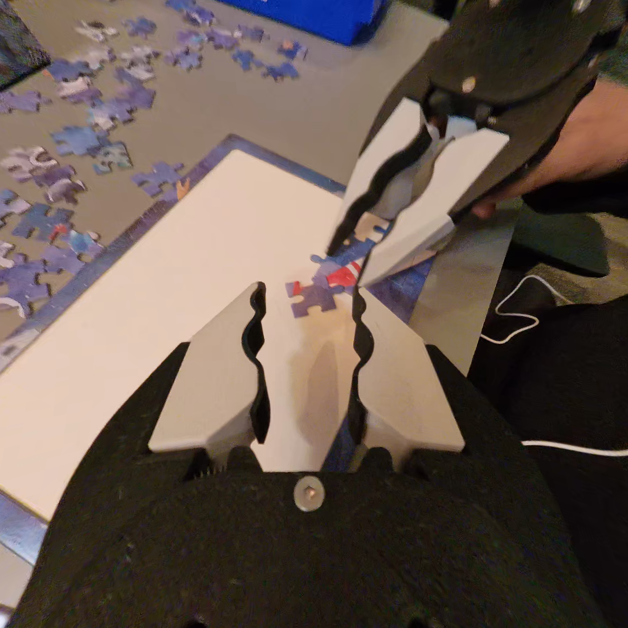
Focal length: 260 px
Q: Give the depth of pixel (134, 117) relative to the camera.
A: Approx. 24.3 cm.
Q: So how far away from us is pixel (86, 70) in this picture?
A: Approx. 25.5 cm.
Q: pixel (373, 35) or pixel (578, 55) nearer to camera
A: Pixel (578, 55).
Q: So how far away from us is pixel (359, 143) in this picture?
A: Approx. 26.1 cm.
